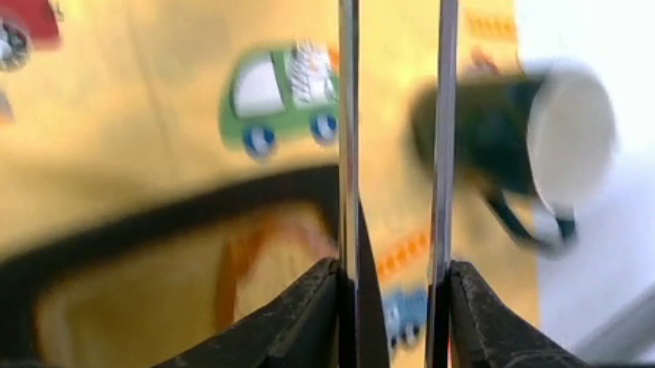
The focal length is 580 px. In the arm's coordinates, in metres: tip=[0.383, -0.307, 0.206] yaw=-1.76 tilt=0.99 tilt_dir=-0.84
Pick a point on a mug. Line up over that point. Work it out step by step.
Mug: at (535, 130)
Spot straight below the gripper: (170, 203)
Error right in the picture ≈ 0.157 m
Error up in the picture ≈ 0.033 m
Picture right, in the arm's axes = (cos(yaw), sin(yaw)) = (cos(-1.76), sin(-1.76)) = (-0.188, -0.982)
Picture up, in the arm's axes = (-sin(yaw), cos(yaw)) = (0.982, -0.188)
Move = error right × picture right + error up × picture up = 0.157 × (-0.188, -0.982) + 0.033 × (0.982, -0.188) = (0.003, -0.160) m
Goal = tip + move = (0.383, -0.307) + (0.003, -0.160) = (0.386, -0.467) m
Length of the move = √(0.003² + (-0.160)²) = 0.160 m
Lined up already (within 0.02 m)? 0.160 ≥ 0.02, so no
